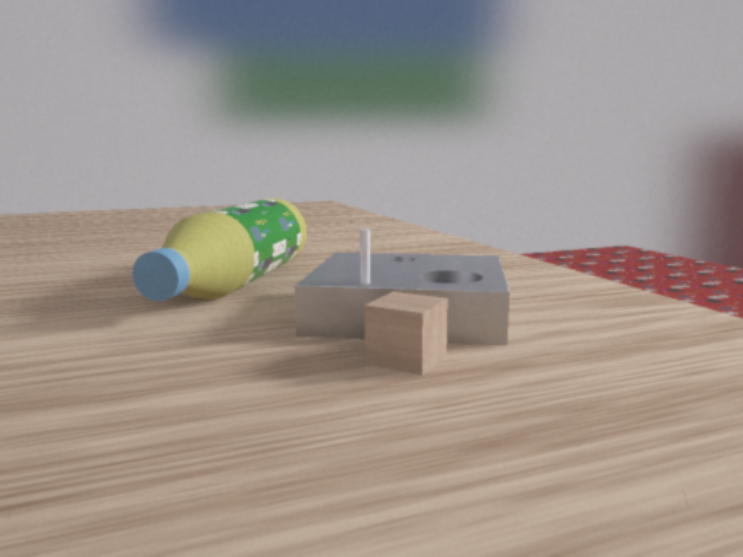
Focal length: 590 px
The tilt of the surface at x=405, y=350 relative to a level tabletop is 90 degrees.
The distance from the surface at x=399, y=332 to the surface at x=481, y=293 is 5.9 centimetres.
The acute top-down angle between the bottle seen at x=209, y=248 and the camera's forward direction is 12 degrees.
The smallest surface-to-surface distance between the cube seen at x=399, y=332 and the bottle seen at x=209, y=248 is 12.7 centimetres.
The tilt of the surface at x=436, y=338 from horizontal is 90 degrees.
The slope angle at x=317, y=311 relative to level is 90 degrees.
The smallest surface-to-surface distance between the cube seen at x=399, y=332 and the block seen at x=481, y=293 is 1.0 centimetres.
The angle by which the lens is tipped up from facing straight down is 77 degrees.
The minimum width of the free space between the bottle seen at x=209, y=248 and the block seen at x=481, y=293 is 5.2 centimetres.
